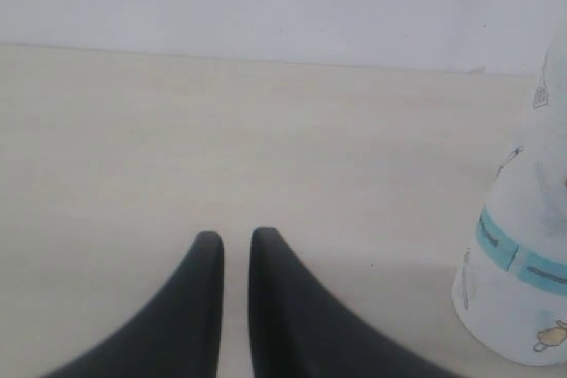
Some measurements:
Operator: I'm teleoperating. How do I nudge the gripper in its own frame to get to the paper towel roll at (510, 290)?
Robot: 15.8 centimetres to the right; 10.8 centimetres down; 15.2 centimetres forward.
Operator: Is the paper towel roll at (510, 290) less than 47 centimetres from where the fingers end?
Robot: Yep.
